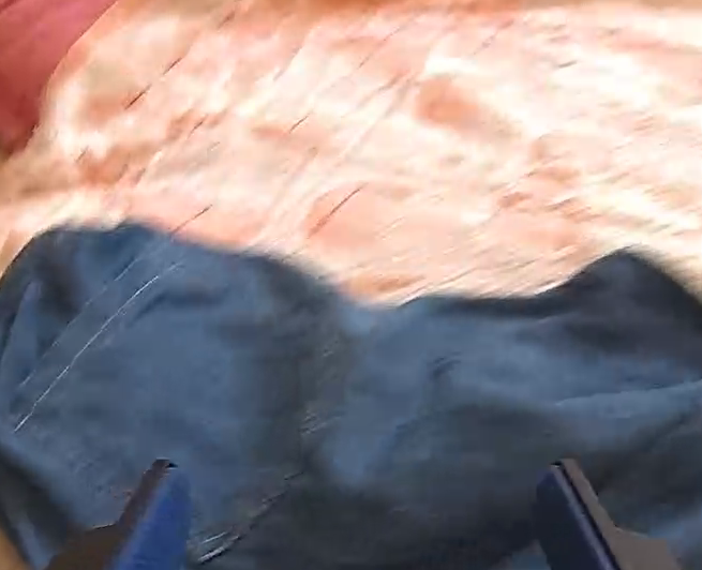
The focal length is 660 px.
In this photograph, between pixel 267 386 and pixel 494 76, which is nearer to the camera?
pixel 267 386

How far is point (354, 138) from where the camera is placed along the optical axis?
15.88 inches

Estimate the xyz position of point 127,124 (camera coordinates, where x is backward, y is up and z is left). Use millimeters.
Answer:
(-473, 123, 170)

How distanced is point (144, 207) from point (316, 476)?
0.25 meters

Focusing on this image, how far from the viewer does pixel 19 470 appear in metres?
0.21

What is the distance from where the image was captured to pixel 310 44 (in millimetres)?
523

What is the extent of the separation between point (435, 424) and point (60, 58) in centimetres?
43.4

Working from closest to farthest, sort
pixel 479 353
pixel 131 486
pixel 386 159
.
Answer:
1. pixel 131 486
2. pixel 479 353
3. pixel 386 159

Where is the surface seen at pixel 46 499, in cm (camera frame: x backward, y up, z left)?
(-20.8, -7.5, 10.8)

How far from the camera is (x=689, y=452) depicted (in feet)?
0.60

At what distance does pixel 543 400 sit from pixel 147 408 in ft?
0.46

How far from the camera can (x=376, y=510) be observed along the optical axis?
190 millimetres

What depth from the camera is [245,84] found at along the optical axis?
495 mm

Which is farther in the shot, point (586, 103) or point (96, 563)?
point (586, 103)

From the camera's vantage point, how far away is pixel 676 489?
17.6 cm

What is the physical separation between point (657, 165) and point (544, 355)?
16.1 centimetres

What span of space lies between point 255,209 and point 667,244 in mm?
220

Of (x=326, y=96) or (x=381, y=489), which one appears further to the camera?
(x=326, y=96)

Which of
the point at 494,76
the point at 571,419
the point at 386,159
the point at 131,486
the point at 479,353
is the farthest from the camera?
the point at 494,76

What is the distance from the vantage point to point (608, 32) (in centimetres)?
44.5

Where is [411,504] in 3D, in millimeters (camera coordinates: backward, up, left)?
(-190, -65, -18)

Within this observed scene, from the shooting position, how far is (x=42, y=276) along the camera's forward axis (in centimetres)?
26.9

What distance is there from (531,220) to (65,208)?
30.2cm
